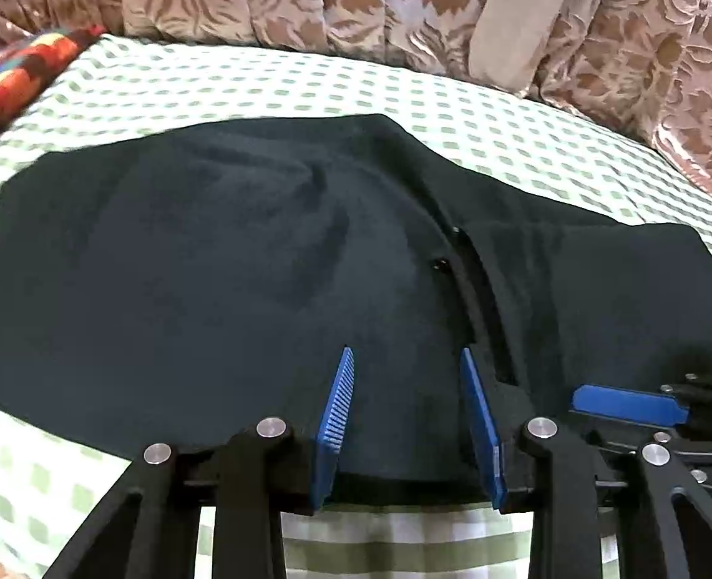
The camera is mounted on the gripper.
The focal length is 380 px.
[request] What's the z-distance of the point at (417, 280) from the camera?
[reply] Approximately 8.5 inches.
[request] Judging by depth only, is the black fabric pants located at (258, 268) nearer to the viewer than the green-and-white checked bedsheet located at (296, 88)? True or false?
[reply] True.
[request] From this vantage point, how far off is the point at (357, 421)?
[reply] Approximately 6.5 inches.
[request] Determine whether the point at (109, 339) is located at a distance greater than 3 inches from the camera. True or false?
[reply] True.
